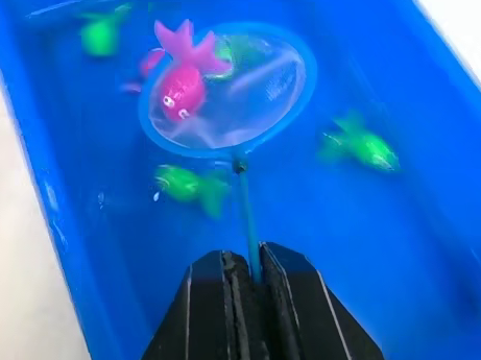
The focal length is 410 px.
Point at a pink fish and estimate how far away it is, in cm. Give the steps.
Location: (179, 73)
Endpoints: (170, 70), (231, 65)
Apparent span = √((231 - 170)² + (70 - 65)²) = 61 px
Real span ≈ 2.8 cm
Depth = focal length × real span / apparent span = 410 × 2.8 / 61 = 18.8 cm
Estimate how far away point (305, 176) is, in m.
0.211
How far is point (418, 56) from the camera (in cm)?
18.5
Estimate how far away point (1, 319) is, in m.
0.210
